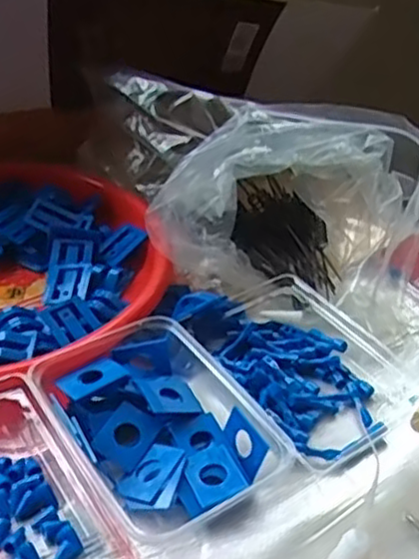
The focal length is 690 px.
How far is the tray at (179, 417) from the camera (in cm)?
45.6
